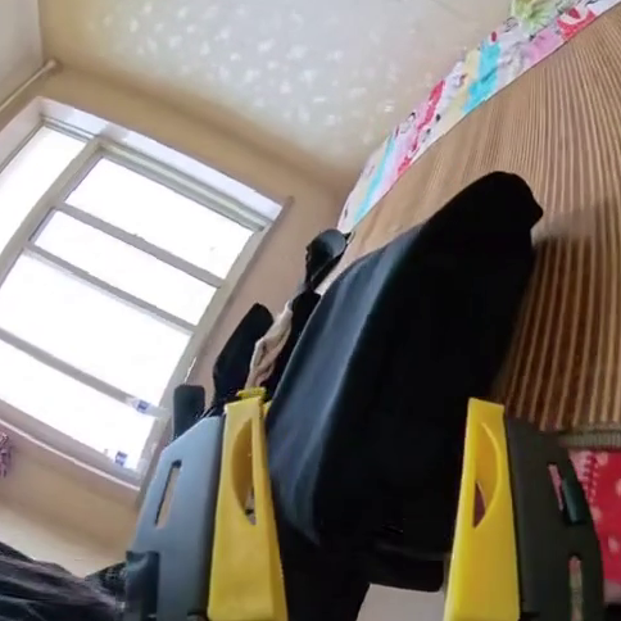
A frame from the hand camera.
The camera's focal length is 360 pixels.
Q: As seen in the photo, which lies farther from the camera: point x=44, y=347 or point x=344, y=191?
a: point x=44, y=347
b: point x=344, y=191
A: b
Q: Point x=82, y=521 is how far from the camera?
a: 2.20 m
b: 1.34 m
A: b
Q: Quick one: depth of point x=368, y=122?
a: 1.64 m
b: 0.91 m
c: 5.32 m
d: 2.95 m
A: a
Q: what is distance between point x=167, y=298 and point x=344, y=191
a: 1.13 m
b: 2.32 m
c: 0.55 m
d: 0.26 m
A: a
Q: Less than 4 m from the camera: is that where point x=148, y=125 is?
a: No
b: Yes
A: b
Q: From where this photo was taken, how far away is point x=166, y=321?
a: 7.42 m
b: 4.64 m
c: 2.91 m
d: 1.82 m
A: d
